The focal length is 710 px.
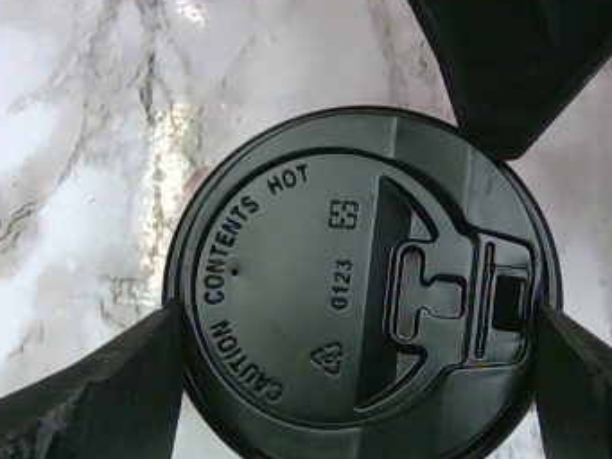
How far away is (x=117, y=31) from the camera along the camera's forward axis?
29.3cm

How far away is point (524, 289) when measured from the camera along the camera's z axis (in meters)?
0.14

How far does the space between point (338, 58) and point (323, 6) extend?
0.076 feet

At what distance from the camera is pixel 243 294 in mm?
150

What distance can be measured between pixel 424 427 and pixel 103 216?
17.8 centimetres

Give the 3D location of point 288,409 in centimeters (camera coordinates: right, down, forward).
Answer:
(-0.3, 3.7, 14.6)

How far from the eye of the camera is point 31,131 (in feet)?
0.94

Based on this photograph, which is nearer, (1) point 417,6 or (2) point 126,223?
(1) point 417,6

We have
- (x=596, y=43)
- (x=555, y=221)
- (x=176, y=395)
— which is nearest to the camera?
(x=596, y=43)

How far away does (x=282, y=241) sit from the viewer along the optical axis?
0.494 ft

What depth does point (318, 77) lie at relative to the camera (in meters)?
0.28

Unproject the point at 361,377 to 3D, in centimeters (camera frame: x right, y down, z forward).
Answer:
(1.2, 3.1, 14.5)

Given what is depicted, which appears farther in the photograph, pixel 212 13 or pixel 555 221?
pixel 212 13

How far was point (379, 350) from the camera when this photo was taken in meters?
0.15

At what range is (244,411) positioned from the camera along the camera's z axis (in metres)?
0.15

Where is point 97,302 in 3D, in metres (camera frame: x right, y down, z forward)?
(-0.077, 0.027, 0.275)

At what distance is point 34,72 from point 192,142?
0.226 ft

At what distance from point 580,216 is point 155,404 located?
0.20 meters

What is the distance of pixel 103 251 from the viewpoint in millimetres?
278

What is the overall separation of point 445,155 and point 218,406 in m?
0.07

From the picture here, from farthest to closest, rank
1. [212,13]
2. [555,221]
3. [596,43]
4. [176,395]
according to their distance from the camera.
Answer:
[212,13], [555,221], [176,395], [596,43]

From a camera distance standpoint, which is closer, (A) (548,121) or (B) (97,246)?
(A) (548,121)

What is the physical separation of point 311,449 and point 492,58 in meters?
0.09
